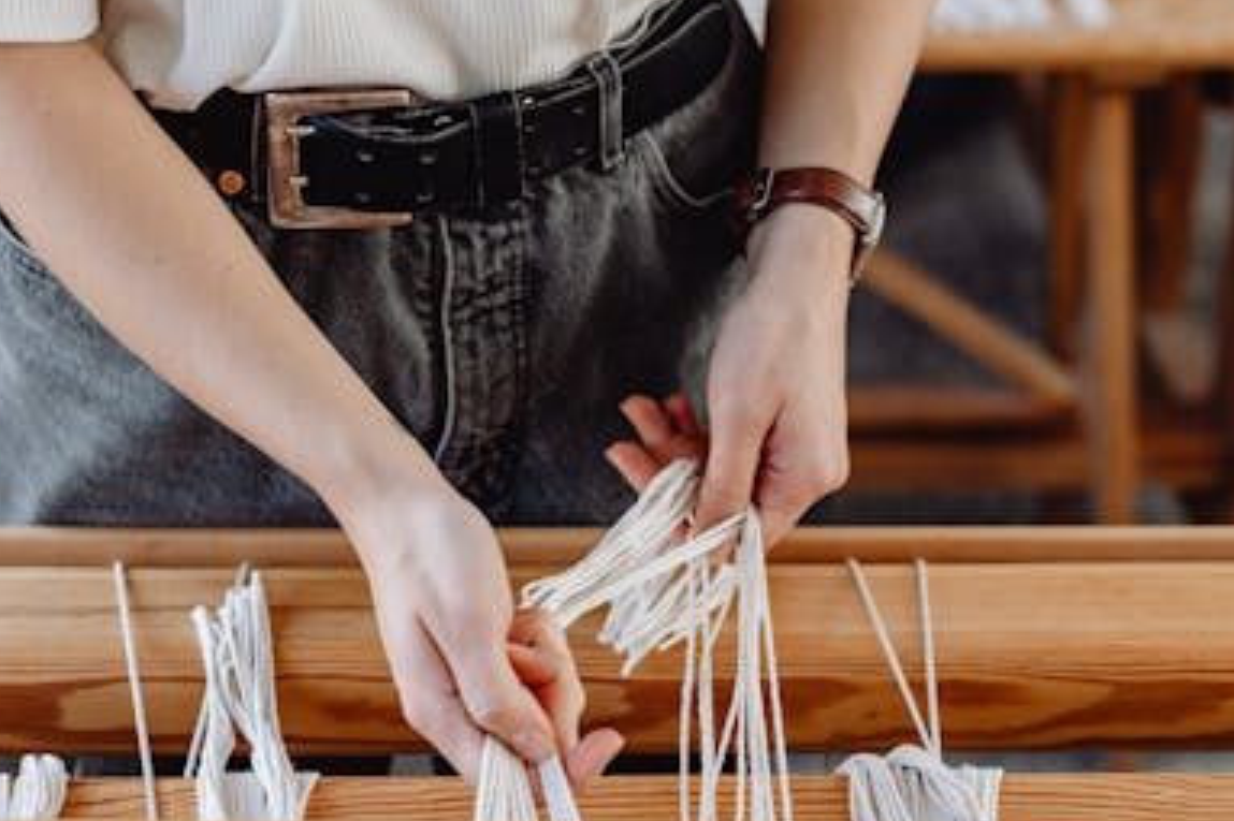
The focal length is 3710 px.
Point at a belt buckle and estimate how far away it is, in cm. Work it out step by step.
Location: (288, 156)
Edge pixels: (307, 230), (327, 88)
Span in pixels = √((327 - 307)² + (230 - 88)²) = 143 px
Actual span ≈ 6.2 cm
Depth = focal length · actual span / span in pixels = 3710 · 6.2 / 143 = 160.9 cm
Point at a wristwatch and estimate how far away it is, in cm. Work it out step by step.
Location: (823, 198)
Edge pixels: (745, 185), (884, 223)
Span in pixels = √((884 - 745)² + (223 - 185)²) = 144 px
Actual span ≈ 6.5 cm
Depth = focal length · actual span / span in pixels = 3710 · 6.5 / 144 = 167.5 cm
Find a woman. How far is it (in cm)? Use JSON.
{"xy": [394, 204], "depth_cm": 162.2}
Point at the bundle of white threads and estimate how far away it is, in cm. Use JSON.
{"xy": [691, 619], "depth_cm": 145.1}
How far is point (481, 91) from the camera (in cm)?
162.1
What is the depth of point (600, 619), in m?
1.465
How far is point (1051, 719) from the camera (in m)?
1.440
